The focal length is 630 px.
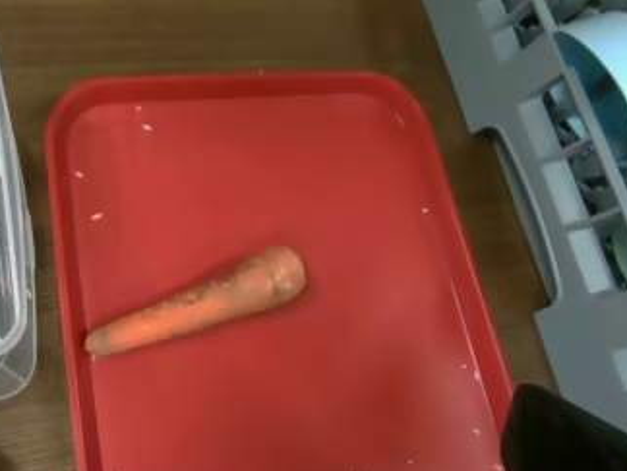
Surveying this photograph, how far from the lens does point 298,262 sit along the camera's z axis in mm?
412

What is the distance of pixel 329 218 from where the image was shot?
18.70 inches

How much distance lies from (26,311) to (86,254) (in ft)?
0.223

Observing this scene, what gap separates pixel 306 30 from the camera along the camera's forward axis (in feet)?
1.724

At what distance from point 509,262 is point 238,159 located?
0.751 feet

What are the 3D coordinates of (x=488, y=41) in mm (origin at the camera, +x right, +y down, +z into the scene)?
(139, -157, 527)

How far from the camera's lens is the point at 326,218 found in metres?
0.474

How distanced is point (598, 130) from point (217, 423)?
1.049 feet

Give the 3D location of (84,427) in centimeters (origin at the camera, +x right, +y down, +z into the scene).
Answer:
(-13.3, 11.2, 35.5)

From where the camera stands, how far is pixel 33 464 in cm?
35.2

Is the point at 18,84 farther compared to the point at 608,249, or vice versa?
the point at 608,249

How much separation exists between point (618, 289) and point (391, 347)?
156 mm

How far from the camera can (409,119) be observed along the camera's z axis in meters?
0.525

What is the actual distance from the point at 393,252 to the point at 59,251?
0.243 metres

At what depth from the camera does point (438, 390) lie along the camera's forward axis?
465 millimetres

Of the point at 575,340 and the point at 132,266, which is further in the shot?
the point at 575,340

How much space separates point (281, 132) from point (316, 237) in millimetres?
85

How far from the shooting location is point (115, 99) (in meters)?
0.435

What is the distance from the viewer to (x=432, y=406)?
18.11 inches

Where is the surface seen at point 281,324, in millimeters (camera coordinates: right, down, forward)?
(-23, 60, 435)

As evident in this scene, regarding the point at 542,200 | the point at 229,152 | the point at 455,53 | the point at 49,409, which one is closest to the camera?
the point at 49,409

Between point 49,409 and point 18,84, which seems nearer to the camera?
point 49,409

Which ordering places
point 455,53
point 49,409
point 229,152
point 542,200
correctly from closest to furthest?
point 49,409, point 229,152, point 542,200, point 455,53
